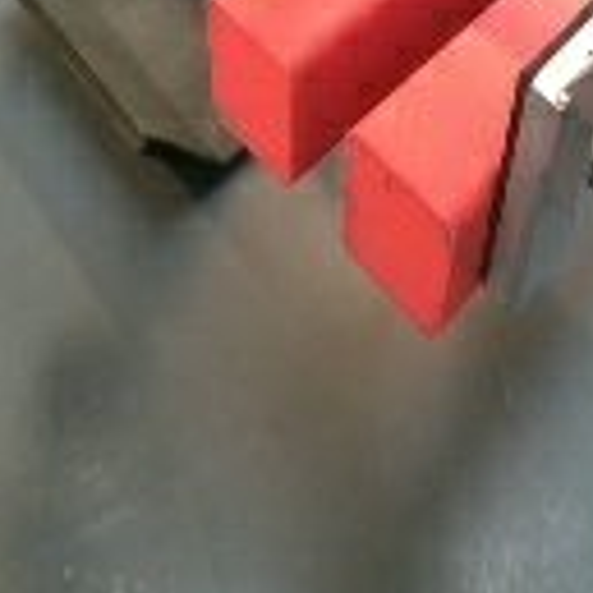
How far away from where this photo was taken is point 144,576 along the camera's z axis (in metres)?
0.212

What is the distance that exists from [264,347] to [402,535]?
6.5cm

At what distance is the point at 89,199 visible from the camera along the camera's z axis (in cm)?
27.3

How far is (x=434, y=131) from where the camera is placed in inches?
5.01

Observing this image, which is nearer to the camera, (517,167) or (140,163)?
(517,167)

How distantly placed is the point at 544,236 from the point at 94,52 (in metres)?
0.189

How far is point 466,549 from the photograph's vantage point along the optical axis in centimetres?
20.9

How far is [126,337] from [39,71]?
111 mm

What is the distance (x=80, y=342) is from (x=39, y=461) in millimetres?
33

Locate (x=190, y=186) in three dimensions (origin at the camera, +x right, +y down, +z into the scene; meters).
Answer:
(-0.039, -0.031, 0.273)

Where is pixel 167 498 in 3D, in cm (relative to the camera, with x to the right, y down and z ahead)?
(-3.9, 4.6, 22.2)

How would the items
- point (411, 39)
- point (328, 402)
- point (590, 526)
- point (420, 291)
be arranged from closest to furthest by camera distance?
point (420, 291), point (411, 39), point (590, 526), point (328, 402)

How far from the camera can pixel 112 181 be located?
27.7 cm

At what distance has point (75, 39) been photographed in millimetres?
259

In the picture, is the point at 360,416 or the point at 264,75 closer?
the point at 264,75

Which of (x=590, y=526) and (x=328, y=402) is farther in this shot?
(x=328, y=402)

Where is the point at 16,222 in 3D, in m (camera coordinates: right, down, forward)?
(-0.102, -0.020, 0.270)

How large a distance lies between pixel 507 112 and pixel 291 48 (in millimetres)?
42

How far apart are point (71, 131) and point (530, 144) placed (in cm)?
22.0

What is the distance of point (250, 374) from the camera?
0.781 feet

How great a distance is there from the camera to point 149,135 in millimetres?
237

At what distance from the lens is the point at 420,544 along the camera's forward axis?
210 millimetres

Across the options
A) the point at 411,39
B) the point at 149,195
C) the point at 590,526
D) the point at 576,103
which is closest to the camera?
the point at 576,103
